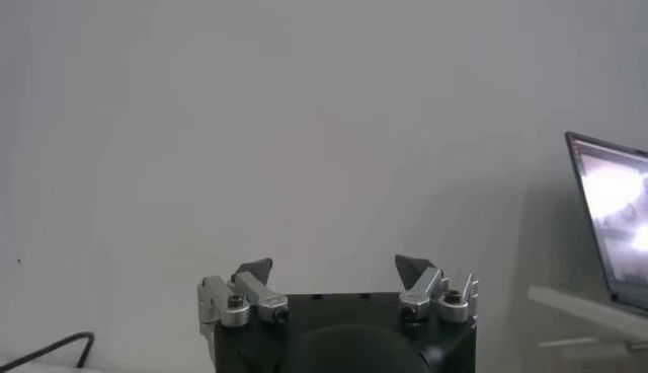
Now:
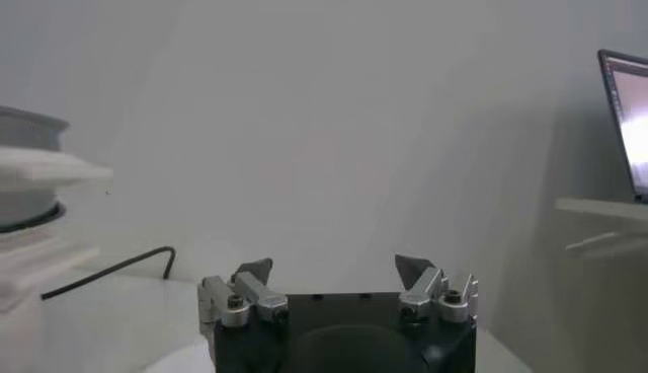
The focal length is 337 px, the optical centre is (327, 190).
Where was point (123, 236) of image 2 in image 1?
[29, 316]
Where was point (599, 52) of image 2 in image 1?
[567, 134]
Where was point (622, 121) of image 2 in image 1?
[591, 208]
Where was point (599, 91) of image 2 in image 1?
[567, 173]
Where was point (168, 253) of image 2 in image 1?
[85, 340]
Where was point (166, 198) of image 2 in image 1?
[90, 271]
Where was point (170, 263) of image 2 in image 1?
[87, 350]
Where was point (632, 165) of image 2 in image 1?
[604, 258]
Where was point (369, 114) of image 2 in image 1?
[329, 184]
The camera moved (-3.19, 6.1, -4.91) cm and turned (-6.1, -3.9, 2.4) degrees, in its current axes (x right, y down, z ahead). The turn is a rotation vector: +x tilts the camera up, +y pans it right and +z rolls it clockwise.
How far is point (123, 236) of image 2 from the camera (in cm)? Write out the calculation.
Match in image 1: (29, 316)
Lens distortion: small
Corrected for the turn = (29, 316) rotated by (6.1, 3.9, -2.4) degrees = (81, 282)
Shift in y = 282 - 236 = 46 px
Pixels from centre = 282 - 190 = 92 px
Depth = (focal length × move down - pixels from centre × move ahead) / shift = (337 × 6.1 - 92 × (-4.91)) / 46 = (2055.7 - (-451.72)) / 46 = 2507.42 / 46 = 54.5 cm
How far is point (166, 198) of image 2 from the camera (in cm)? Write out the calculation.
Match in image 1: (90, 271)
Lens distortion: small
Corrected for the turn = (90, 271) rotated by (6.1, 3.9, -2.4) degrees = (130, 240)
Shift in y = 240 - 198 = 42 px
Pixels from centre = 240 - 190 = 50 px
Depth = (focal length × move down - pixels from centre × move ahead) / shift = (337 × 6.1 - 50 × (-4.91)) / 42 = (2055.7 - (-245.5)) / 42 = 2301.2 / 42 = 54.8 cm
